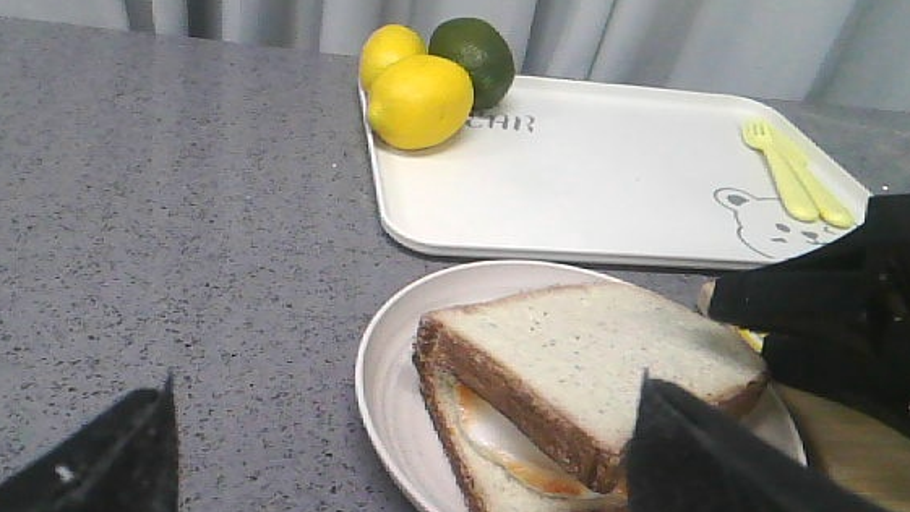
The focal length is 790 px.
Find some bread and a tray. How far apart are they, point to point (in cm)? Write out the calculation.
Bread: pixel (558, 357), depth ≈ 33.8 cm
Tray: pixel (584, 172), depth ≈ 58.5 cm
Gap across the image ≈ 12.3 cm
Depth gap = 58.5 - 33.8 = 24.7 cm
Distance = sqrt(gap across the image^2 + depth gap^2) = sqrt(12.3^2 + 24.7^2) = 27.6 cm
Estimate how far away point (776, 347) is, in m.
0.367
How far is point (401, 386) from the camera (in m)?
0.371
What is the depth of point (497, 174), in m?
0.562
